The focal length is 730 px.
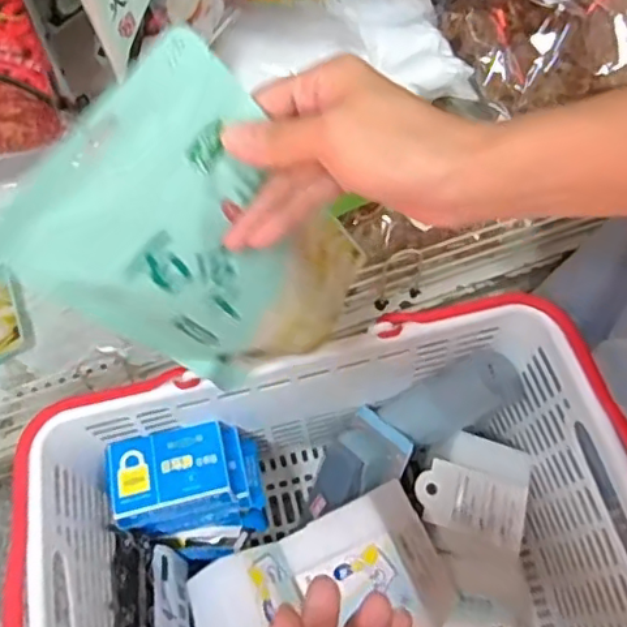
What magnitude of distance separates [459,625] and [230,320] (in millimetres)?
344

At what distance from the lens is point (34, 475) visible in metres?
0.555

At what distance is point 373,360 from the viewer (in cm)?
62.0

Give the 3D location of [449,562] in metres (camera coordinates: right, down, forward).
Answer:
(0.109, 0.198, 0.643)

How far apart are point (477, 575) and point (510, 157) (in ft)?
1.417

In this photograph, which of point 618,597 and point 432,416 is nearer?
point 618,597

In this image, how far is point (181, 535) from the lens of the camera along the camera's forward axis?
65.5 centimetres

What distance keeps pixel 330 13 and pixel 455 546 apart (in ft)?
1.585

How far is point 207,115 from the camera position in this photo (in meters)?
0.341

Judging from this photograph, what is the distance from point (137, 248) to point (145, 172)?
0.131 ft

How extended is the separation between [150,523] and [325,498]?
153 mm

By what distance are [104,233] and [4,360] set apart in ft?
1.192

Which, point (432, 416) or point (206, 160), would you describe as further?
point (432, 416)

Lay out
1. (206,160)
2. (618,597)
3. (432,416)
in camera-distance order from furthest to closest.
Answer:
(432,416) → (618,597) → (206,160)

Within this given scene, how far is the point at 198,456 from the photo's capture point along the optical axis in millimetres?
634

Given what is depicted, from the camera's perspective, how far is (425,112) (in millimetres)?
317

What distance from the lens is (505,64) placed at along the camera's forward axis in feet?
2.098

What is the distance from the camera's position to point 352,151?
317mm

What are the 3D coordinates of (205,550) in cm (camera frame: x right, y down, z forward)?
(-9.6, 20.0, 66.3)

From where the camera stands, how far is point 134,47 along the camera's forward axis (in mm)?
471

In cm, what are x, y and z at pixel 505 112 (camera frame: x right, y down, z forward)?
(17.1, -18.2, 64.5)

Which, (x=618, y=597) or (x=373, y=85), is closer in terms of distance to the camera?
(x=373, y=85)

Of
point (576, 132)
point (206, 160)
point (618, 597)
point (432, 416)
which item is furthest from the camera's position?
point (432, 416)
